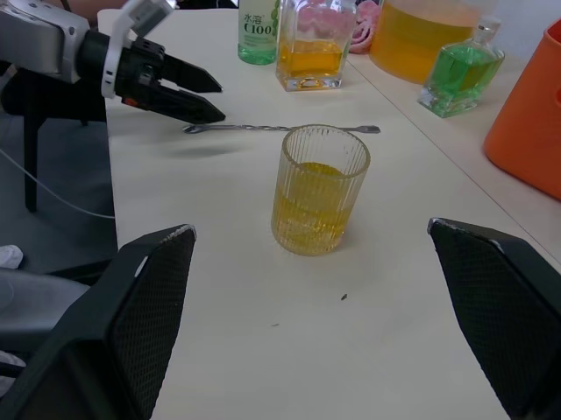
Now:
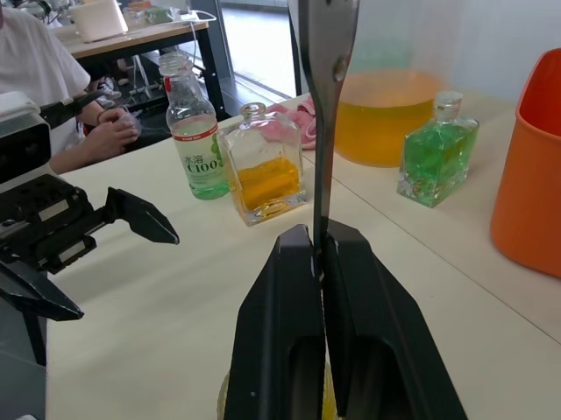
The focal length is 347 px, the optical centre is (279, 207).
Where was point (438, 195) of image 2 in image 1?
[450, 110]
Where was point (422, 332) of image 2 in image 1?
on the gripper
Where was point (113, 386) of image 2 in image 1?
[167, 163]
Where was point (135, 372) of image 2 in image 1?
[185, 159]
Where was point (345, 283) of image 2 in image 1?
on the gripper
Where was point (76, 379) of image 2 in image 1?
[136, 152]
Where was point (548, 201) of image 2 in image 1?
[541, 110]
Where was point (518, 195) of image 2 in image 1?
[520, 105]
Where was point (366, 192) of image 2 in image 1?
[391, 95]
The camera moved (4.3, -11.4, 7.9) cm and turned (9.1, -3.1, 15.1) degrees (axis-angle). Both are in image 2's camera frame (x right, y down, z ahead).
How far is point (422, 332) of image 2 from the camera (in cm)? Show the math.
Match in image 1: it moves with the camera, so can't triangulate
Estimated depth ≈ 6.2 cm
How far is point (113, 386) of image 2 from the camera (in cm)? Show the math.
Match in image 1: (167, 163)
Lens distortion: small
Corrected for the turn = (167, 163) rotated by (-9.1, 3.1, -15.1) degrees = (187, 246)
Shift in y = 246 - 386 = -140 px
Pixels from centre = 246 - 207 = 39 px
Depth = (focal length * move down - pixels from centre * move ahead) / shift = (347 * (-11.4) - 39 * 7.9) / (-140) = (-3955.8 - 308.1) / (-140) = -4263.9 / (-140) = 30.5 cm
